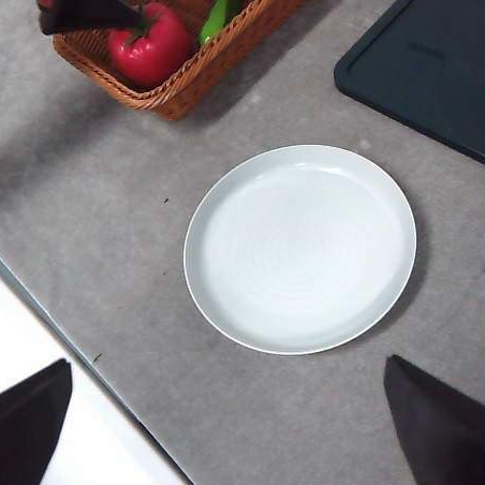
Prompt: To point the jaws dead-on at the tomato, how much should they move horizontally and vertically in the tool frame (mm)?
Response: Left by 76 mm; up by 90 mm.

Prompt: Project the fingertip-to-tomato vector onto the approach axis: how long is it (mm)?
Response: 415 mm.

